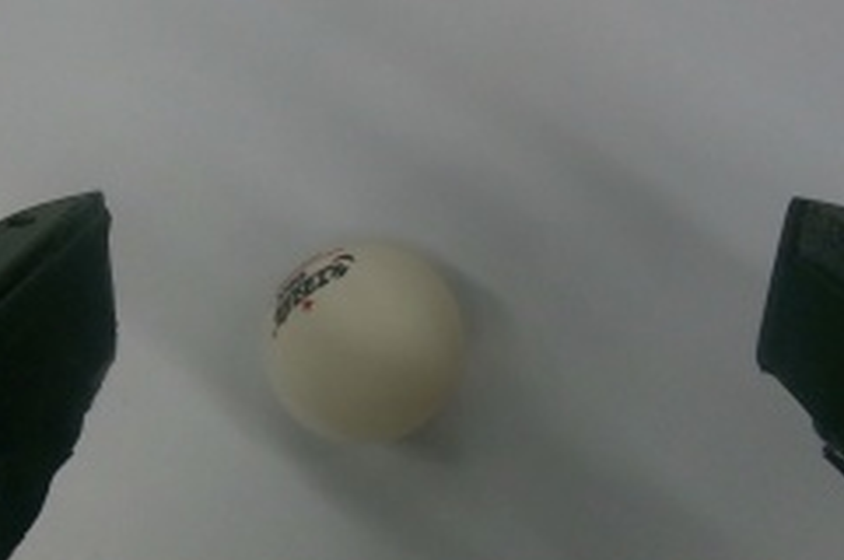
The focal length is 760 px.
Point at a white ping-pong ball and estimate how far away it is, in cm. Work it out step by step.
Position in the image: (362, 337)
Endpoints: (365, 243), (365, 442)
Span in the image = 442 − 243 = 199 px
Actual span ≈ 3.7 cm
Depth = focal length × actual span ÷ span in the image = 760 × 3.7 ÷ 199 = 14.1 cm
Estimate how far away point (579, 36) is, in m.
0.202
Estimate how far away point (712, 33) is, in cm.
20.1
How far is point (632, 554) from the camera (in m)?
0.159
